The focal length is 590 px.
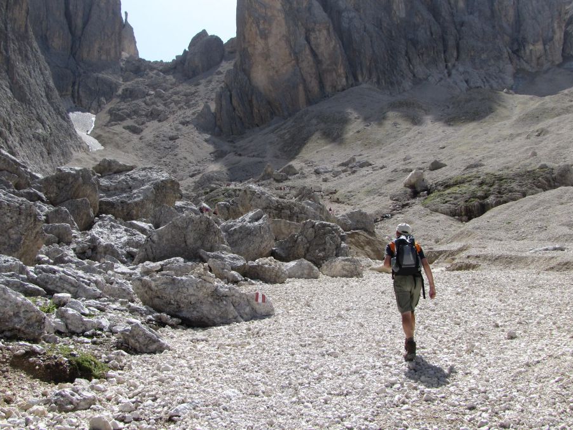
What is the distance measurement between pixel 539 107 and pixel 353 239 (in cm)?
5418

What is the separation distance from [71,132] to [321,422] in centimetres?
7190

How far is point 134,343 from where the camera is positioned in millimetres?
8270

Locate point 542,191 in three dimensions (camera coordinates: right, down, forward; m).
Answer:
(18.75, -1.73, 44.67)

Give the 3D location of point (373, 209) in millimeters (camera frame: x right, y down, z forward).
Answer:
(7403, -436, 51172)

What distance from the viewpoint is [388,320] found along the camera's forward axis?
422 inches

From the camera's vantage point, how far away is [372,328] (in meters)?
10.1

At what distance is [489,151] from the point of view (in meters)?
60.8

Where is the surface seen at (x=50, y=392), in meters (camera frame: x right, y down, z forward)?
(-2.56, 1.92, 6.27)

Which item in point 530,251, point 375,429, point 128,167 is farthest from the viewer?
point 128,167

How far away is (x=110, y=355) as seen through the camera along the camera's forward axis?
25.2 ft

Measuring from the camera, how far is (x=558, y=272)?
1794 cm

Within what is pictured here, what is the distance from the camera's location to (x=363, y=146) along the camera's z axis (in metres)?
78.6

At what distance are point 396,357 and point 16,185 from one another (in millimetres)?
17763

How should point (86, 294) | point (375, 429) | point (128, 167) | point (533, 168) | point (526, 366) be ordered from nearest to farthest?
point (375, 429) → point (526, 366) → point (86, 294) → point (128, 167) → point (533, 168)

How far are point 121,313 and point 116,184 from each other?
1694 centimetres

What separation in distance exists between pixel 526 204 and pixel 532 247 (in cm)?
1454

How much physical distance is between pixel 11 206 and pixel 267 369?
29.0 feet

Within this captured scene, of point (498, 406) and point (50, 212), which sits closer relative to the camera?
point (498, 406)

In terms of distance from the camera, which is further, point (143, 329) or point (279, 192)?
point (279, 192)

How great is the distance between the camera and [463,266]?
869 inches

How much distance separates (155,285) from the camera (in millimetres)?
10966

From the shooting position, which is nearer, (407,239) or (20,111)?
(407,239)
